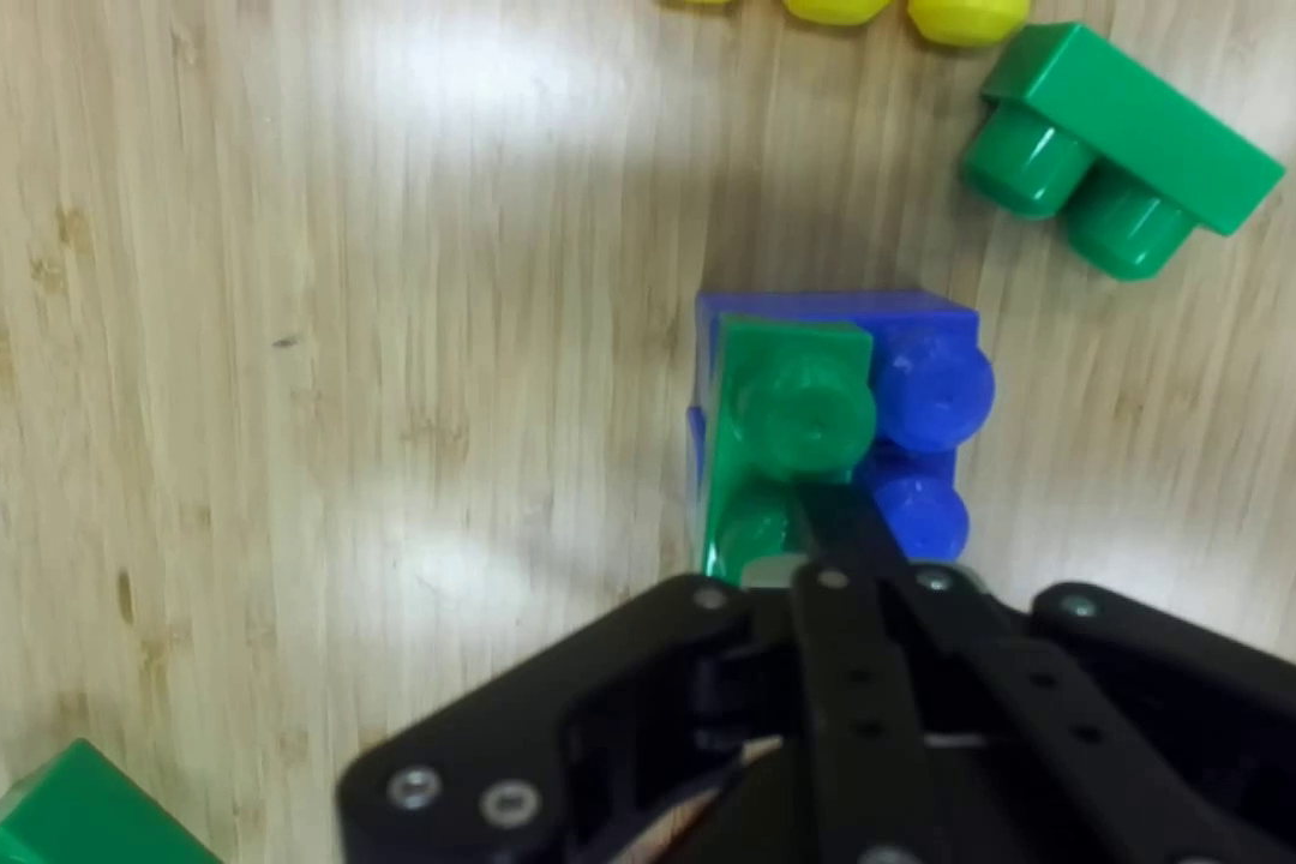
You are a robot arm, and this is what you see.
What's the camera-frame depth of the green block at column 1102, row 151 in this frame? 0.205 m.
